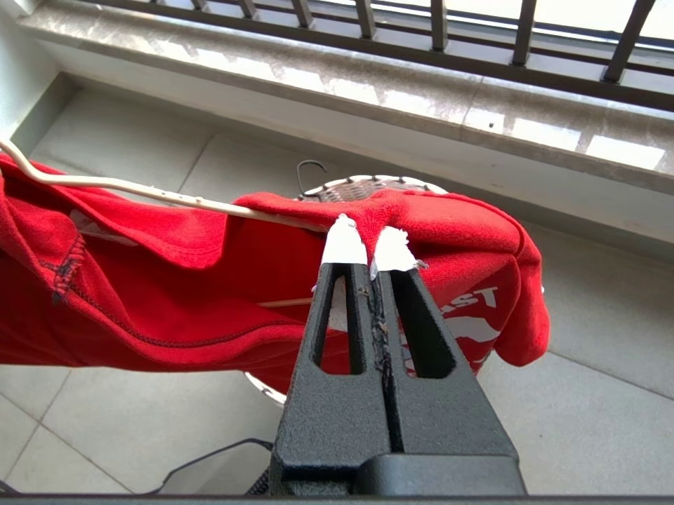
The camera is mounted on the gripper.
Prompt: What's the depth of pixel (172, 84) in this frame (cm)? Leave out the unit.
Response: 112.9

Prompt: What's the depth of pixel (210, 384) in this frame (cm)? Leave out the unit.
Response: 98.6

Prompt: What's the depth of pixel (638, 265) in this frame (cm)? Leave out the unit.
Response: 86.2

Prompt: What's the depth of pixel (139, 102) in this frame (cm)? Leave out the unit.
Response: 135.1

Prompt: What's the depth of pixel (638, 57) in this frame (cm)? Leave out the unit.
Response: 65.7

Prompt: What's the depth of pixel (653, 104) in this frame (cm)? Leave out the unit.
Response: 64.2

